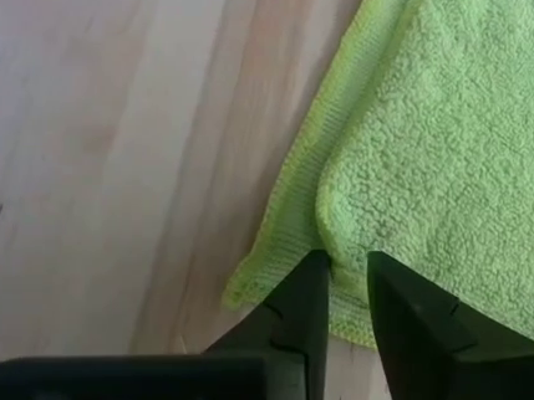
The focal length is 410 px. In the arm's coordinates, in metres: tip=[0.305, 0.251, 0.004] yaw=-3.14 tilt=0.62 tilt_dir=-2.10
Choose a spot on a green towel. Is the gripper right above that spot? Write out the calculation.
Green towel: pixel (468, 163)
Where the gripper would land: (355, 265)
Gap right in the picture ~ 0.042 m
Gap up in the picture ~ 0.034 m
Picture right, in the arm's axes = (cos(yaw), sin(yaw)) = (cos(-3.14), sin(-3.14)) = (-1.000, -0.002)
Picture up, in the arm's axes = (-sin(yaw), cos(yaw)) = (0.002, -1.000)
Move = gap right * picture right + gap up * picture up = 0.042 * (-1.000, -0.002) + 0.034 * (0.002, -1.000) = (-0.042, -0.034) m
New position = tip + move = (0.305, 0.251) + (-0.042, -0.034) = (0.263, 0.217) m
Distance to move = sqrt((-0.042)**2 + (-0.034)**2) = 0.054 m
Lined up (within 0.02 m)? 0.054 >= 0.02, so no
